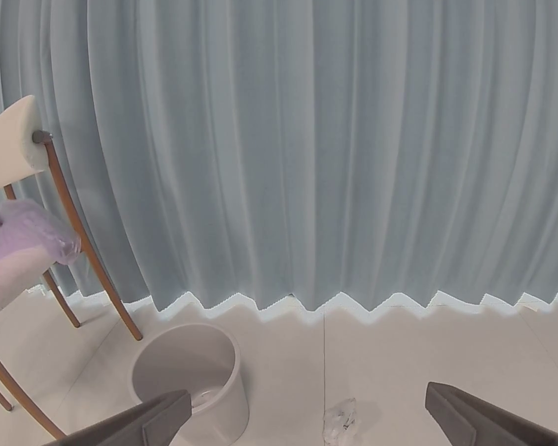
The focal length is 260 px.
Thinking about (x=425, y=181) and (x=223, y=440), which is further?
(x=425, y=181)

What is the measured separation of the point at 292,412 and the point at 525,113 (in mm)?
989

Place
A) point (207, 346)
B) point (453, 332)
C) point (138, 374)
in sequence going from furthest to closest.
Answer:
point (453, 332) > point (207, 346) > point (138, 374)

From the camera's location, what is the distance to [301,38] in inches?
20.69

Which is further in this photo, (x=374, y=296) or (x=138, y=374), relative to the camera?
(x=374, y=296)

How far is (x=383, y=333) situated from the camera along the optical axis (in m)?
0.697

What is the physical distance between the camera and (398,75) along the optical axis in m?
0.509

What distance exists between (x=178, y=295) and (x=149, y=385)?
506 millimetres

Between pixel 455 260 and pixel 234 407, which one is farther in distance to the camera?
pixel 455 260

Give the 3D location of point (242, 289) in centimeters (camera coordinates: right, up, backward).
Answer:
(-13.8, -23.9, -92.1)

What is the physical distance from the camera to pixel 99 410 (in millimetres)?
529

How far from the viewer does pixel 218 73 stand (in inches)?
24.91

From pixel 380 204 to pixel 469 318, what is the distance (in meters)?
0.525

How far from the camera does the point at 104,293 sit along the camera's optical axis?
103.4cm

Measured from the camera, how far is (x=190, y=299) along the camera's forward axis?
3.149ft

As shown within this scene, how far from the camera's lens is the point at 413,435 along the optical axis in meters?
0.403

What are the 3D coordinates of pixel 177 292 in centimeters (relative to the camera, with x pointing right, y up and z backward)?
(-39.3, -25.6, -93.4)

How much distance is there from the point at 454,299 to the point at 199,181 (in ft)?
3.131

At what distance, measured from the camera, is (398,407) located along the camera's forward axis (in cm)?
47.6

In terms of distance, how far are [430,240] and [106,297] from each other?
1.304 metres

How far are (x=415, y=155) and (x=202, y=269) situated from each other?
71.8cm

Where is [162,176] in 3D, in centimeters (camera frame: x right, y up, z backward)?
(-36.3, 15.1, -77.7)

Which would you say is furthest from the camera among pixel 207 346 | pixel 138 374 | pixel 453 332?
pixel 453 332
